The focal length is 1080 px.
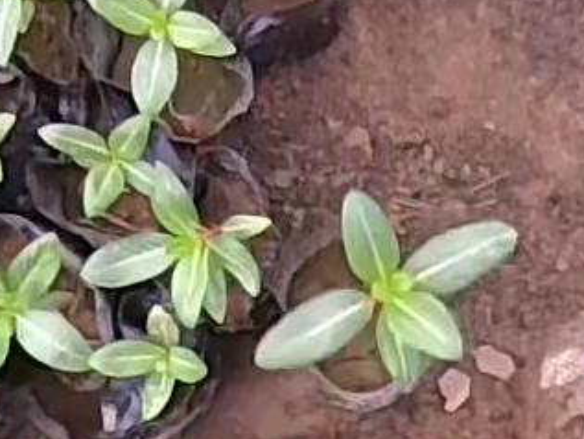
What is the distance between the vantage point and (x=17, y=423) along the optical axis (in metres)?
0.52

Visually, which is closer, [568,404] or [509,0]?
[568,404]

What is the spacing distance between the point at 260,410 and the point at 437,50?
203 mm

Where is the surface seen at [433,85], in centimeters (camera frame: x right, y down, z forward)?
(7.2, -6.8, 54.4)

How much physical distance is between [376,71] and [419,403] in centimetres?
16.8

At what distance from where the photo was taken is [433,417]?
0.53 m

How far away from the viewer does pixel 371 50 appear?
550mm

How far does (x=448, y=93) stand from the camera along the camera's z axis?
543 millimetres

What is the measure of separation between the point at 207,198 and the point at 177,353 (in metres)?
0.08

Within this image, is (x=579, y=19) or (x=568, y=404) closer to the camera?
(x=568, y=404)

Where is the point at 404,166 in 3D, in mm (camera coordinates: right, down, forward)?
(57, -27, 542)

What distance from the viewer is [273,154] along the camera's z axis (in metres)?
0.55

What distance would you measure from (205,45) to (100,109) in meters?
0.06

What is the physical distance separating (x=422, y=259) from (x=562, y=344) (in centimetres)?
10.6

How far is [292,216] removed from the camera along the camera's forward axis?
54.6 cm

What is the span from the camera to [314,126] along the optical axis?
0.55m

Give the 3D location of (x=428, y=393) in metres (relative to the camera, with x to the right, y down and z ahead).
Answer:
(0.067, 0.086, 0.529)

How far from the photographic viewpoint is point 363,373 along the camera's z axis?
489 millimetres

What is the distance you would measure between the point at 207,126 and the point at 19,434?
17.3 centimetres

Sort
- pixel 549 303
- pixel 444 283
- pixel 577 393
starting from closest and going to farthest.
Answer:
pixel 444 283
pixel 577 393
pixel 549 303

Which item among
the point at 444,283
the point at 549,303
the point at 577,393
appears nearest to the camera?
the point at 444,283

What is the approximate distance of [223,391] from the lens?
0.55 meters

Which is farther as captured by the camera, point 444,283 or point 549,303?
point 549,303
